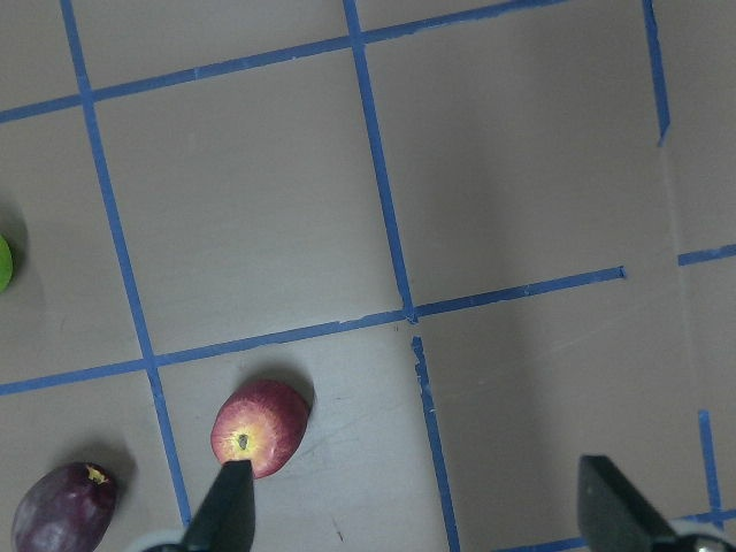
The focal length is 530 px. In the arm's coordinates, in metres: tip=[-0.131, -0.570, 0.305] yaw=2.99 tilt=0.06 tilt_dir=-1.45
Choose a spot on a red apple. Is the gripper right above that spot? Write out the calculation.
Red apple: at (259, 428)
Where the gripper would land: (393, 322)
Error right in the picture ≈ -0.108 m
Error up in the picture ≈ -0.074 m
Picture right, in the arm's axes = (cos(yaw), sin(yaw)) = (cos(2.99), sin(2.99)) = (-0.989, 0.151)
Picture up, in the arm's axes = (-sin(yaw), cos(yaw)) = (-0.151, -0.989)
Move = error right × picture right + error up × picture up = -0.108 × (-0.989, 0.151) + (-0.074) × (-0.151, -0.989) = (0.118, 0.057) m
Goal = tip + move = (-0.131, -0.570) + (0.118, 0.057) = (-0.013, -0.513) m
Distance to move = √(0.118² + 0.057²) = 0.131 m
Lined up (within 0.02 m)? 0.131 ≥ 0.02, so no
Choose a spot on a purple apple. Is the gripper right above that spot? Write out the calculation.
Purple apple: at (64, 506)
Where the gripper would land: (393, 322)
Error right in the picture ≈ -0.274 m
Error up in the picture ≈ -0.142 m
Picture right, in the arm's axes = (cos(yaw), sin(yaw)) = (cos(2.99), sin(2.99)) = (-0.989, 0.151)
Picture up, in the arm's axes = (-sin(yaw), cos(yaw)) = (-0.151, -0.989)
Move = error right × picture right + error up × picture up = -0.274 × (-0.989, 0.151) + (-0.142) × (-0.151, -0.989) = (0.292, 0.099) m
Goal = tip + move = (-0.131, -0.570) + (0.292, 0.099) = (0.161, -0.471) m
Distance to move = √(0.292² + 0.099²) = 0.308 m
Lined up (within 0.02 m)? 0.308 ≥ 0.02, so no
